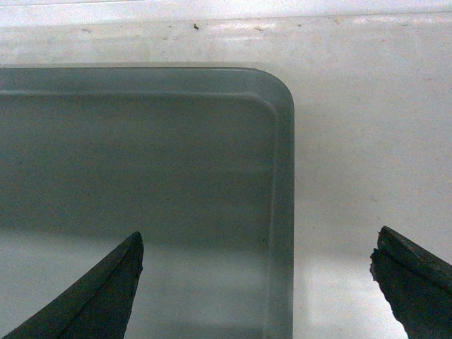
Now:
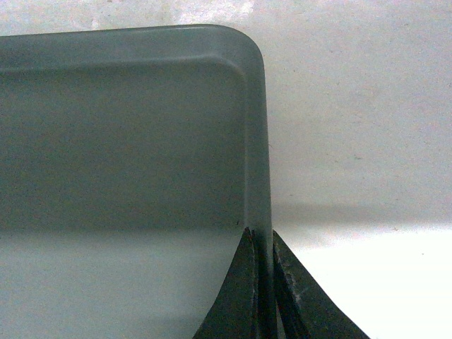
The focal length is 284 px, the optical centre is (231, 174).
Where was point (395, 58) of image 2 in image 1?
[416, 111]
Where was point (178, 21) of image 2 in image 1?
[224, 61]
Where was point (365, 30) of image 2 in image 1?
[390, 82]
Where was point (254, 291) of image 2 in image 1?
on the gripper
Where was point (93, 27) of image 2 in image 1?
[150, 60]
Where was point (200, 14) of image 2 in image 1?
[244, 56]
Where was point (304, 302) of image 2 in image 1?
on the gripper
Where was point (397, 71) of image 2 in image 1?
[417, 123]
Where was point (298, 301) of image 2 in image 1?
on the gripper
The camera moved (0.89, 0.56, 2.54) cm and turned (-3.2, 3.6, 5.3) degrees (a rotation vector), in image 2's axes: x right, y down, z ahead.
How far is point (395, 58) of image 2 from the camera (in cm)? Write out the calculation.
Same point in image 1: (416, 111)
Lens distortion: small
Without the rotation = (416, 111) rotated by (3.2, -3.6, -5.3) degrees = (387, 81)
Shift in y = 81 - 58 = 23 px
Pixels from centre = 81 - 174 = -93 px
Depth = (focal length · move down - pixels from centre · move ahead) / shift = (284 · 0.56 - (-93) · 2.54) / 23 = (159.04 - (-236.22)) / 23 = 395.26 / 23 = 17.2 cm
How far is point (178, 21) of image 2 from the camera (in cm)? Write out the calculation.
Same point in image 1: (224, 61)
Lens distortion: small
Without the rotation = (224, 61) rotated by (3.2, -3.6, -5.3) degrees = (194, 44)
Shift in y = 44 - 21 = 23 px
Pixels from centre = 44 - 174 = -130 px
Depth = (focal length · move down - pixels from centre · move ahead) / shift = (284 · 0.56 - (-130) · 2.54) / 23 = (159.04 - (-330.2)) / 23 = 489.24 / 23 = 21.3 cm
